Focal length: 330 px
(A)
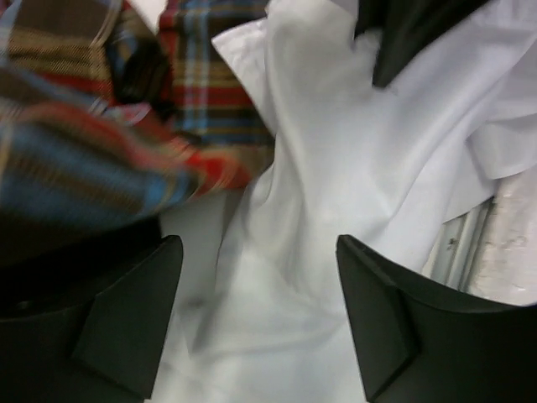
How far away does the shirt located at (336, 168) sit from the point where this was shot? 215 mm.
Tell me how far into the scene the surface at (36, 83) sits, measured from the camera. 169 mm.
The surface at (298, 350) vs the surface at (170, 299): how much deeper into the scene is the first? 140 mm.
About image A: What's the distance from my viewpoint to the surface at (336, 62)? 203 mm.
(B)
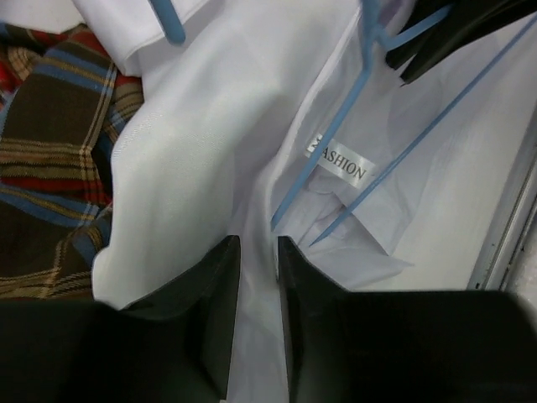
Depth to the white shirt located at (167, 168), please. 108 mm.
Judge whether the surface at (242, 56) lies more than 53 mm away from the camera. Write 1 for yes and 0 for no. 1
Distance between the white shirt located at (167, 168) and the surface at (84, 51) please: 162 mm.
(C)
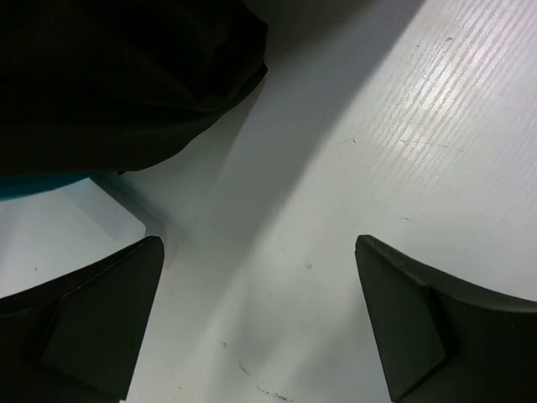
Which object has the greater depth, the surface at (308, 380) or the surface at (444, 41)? The surface at (308, 380).
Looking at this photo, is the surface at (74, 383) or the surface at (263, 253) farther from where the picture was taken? The surface at (263, 253).
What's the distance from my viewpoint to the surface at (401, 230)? 189 mm.
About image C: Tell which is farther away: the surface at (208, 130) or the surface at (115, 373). The surface at (208, 130).
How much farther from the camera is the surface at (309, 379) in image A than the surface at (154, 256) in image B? 162 mm.
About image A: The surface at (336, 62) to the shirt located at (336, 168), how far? 66 mm.
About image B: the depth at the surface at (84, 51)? 211 mm.
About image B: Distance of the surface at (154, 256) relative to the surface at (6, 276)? 85 mm.
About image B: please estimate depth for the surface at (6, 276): 144 mm.
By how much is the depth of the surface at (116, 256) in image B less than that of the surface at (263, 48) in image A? 119 mm.
